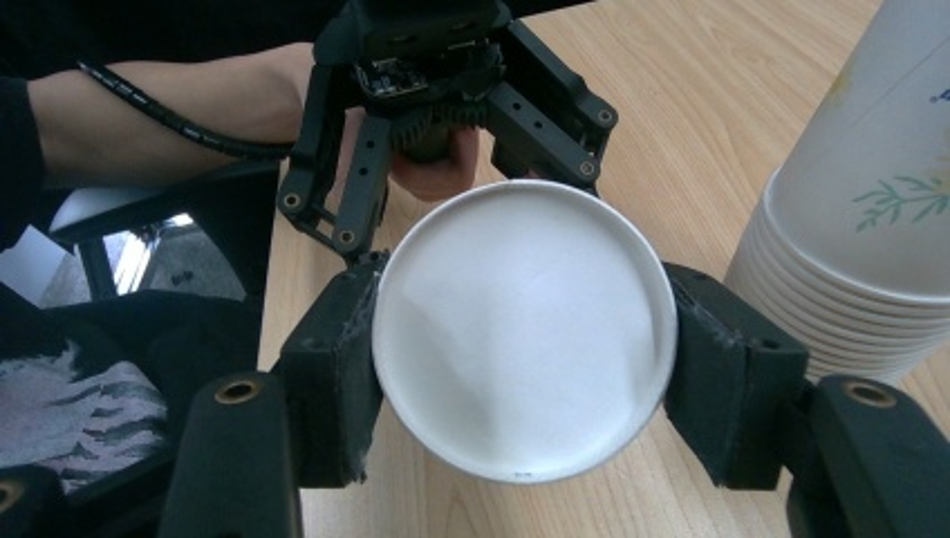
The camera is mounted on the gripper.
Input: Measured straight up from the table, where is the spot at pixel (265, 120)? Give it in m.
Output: 0.058 m
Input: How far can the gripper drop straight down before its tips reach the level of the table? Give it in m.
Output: 0.137 m
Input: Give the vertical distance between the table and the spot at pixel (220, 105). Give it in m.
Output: 0.070 m
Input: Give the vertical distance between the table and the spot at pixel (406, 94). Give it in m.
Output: 0.140 m
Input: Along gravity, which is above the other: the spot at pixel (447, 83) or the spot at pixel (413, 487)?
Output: the spot at pixel (447, 83)
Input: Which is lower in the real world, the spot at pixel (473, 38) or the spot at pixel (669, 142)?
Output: the spot at pixel (669, 142)
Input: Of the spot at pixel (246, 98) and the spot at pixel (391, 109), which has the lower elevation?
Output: the spot at pixel (246, 98)
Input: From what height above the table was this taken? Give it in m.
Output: 0.229 m
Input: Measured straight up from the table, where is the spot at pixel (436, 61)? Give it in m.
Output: 0.144 m
